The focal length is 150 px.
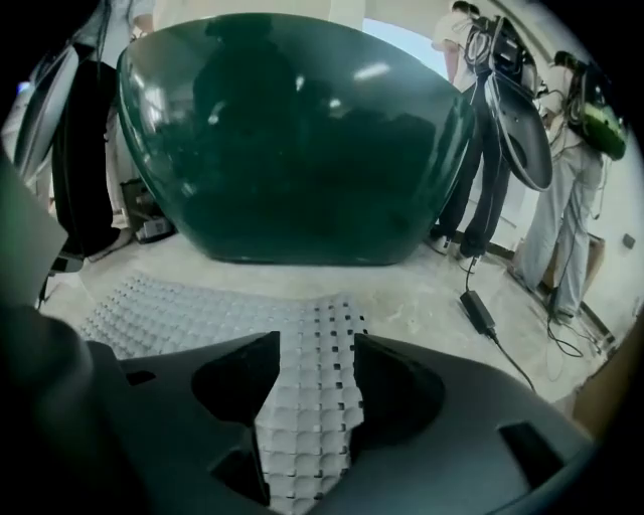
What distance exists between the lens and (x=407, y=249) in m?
0.433

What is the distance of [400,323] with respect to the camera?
0.280 metres

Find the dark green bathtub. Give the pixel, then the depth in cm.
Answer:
[292, 130], 19.2 cm

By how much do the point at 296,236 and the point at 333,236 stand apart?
87 millimetres

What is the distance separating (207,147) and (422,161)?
408 millimetres

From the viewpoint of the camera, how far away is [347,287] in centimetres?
36.6

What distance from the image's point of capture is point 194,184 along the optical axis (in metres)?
0.236

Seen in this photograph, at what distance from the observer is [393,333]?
0.258m

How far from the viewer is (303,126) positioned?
0.618 feet

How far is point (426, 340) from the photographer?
0.797 feet

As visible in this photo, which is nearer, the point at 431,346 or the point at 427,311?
the point at 431,346

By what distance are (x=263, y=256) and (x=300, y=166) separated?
0.779ft

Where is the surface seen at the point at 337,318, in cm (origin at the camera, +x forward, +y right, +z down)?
(27.3, 3.5, 11.3)

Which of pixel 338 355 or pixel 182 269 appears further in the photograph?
pixel 182 269

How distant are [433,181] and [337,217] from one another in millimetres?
249

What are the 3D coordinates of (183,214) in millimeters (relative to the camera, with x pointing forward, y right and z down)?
(281, -318, -103)

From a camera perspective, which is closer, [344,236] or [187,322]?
[187,322]

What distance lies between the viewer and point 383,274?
0.433m
